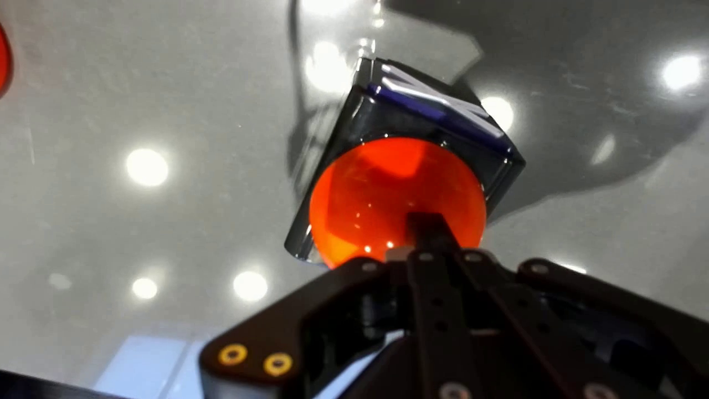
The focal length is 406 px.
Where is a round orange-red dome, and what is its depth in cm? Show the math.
Position in the image: (375, 189)
Edge pixels: (309, 210), (481, 184)
Size in the image = √((481 - 309)² + (210 - 184)²) = 174 px
Physical size ≈ 8.1 cm
Distance = focal length × physical size / size in the image = 406 × 8.1 / 174 = 18.9 cm
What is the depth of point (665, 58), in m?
0.245
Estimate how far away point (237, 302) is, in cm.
36.8
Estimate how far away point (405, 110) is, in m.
0.192
